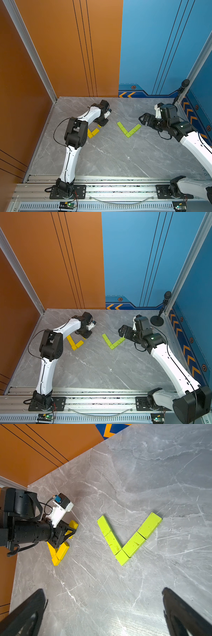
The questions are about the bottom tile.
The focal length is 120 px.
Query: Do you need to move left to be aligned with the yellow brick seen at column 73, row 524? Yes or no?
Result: yes
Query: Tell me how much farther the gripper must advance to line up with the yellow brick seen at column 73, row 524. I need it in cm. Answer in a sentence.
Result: Projected onto the approach axis, the distance from the fingertips to the yellow brick seen at column 73, row 524 comes to 34.9 centimeters.
